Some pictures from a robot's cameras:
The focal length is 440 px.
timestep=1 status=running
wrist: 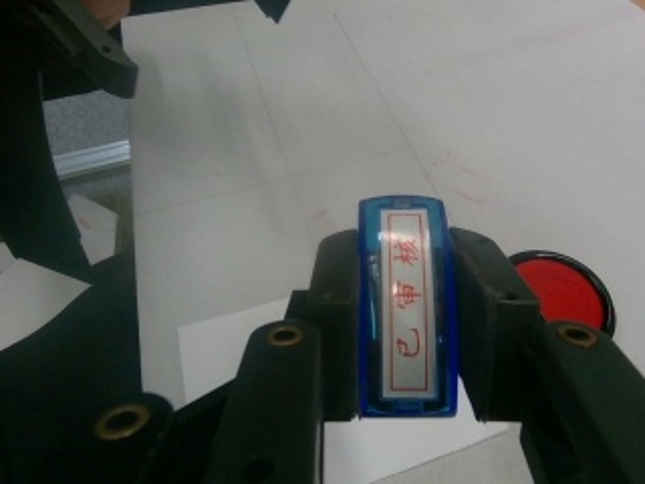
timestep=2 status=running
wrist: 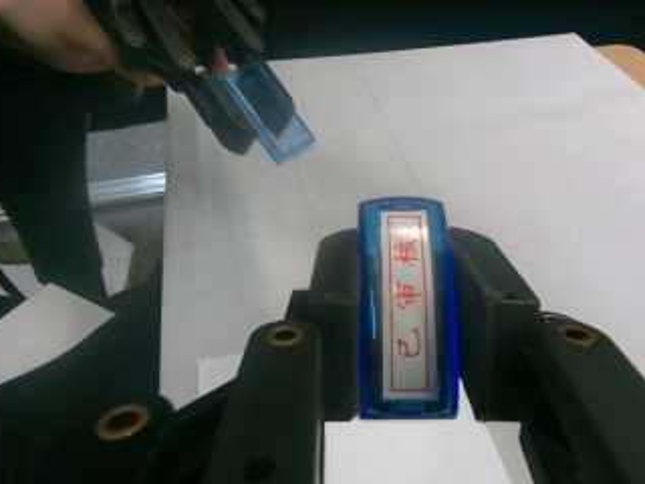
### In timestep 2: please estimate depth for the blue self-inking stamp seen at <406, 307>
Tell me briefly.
Around 0.084 m.

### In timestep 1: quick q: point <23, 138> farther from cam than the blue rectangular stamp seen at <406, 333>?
Yes.

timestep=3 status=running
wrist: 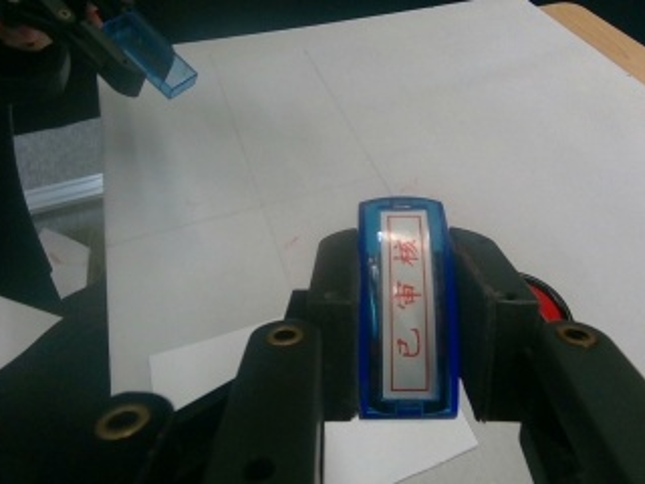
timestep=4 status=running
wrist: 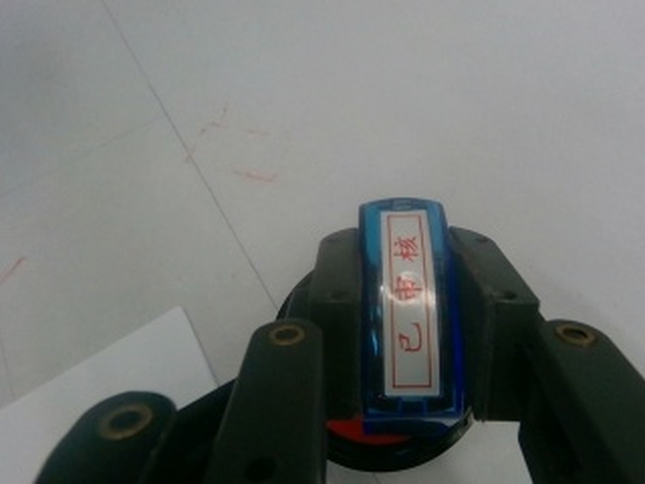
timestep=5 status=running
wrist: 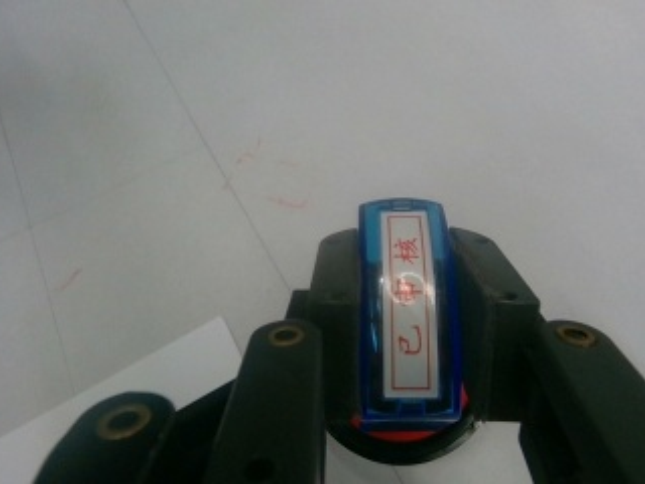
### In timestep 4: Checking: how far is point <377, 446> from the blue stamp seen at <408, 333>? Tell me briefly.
Close to 0.050 m.

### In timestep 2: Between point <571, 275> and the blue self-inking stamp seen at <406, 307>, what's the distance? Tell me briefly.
Approximately 0.262 m.

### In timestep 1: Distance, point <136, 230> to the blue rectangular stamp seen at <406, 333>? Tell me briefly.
Around 0.255 m.

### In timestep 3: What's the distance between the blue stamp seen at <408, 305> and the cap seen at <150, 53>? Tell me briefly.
I get 0.247 m.

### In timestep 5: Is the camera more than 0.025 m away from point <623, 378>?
Yes.

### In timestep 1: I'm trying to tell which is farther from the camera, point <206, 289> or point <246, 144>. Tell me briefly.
That would be point <246, 144>.

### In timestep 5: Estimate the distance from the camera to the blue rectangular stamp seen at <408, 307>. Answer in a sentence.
The camera is 0.083 m from the blue rectangular stamp seen at <408, 307>.

